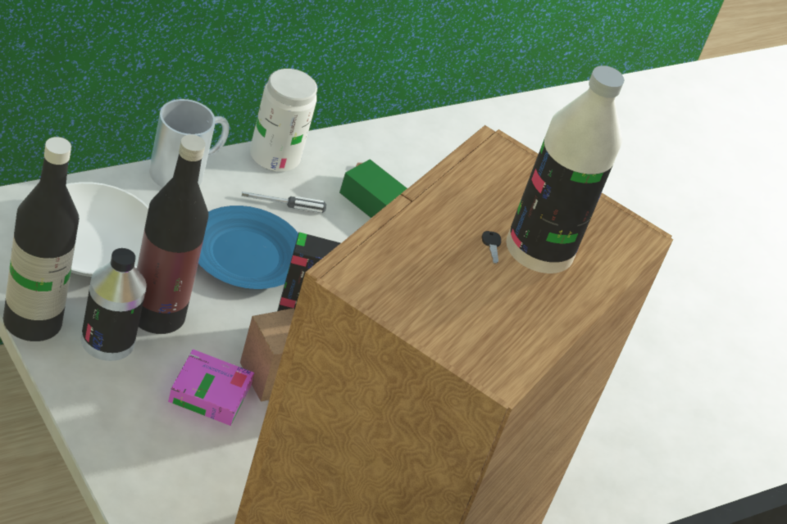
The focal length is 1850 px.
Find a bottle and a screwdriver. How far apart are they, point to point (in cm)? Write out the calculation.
Bottle: at (568, 177), depth ≈ 171.3 cm
Screwdriver: at (293, 202), depth ≈ 264.6 cm
Offset across the image ≈ 30.6 cm
Depth offset = 264.6 - 171.3 = 93.3 cm
Distance = √(offset across the image² + depth offset²) = √(30.6² + 93.3²) = 98.2 cm
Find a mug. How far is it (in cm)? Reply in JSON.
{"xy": [179, 125], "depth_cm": 263.9}
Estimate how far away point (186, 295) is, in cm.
239.2
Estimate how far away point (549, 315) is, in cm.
175.3
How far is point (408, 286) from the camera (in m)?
1.74
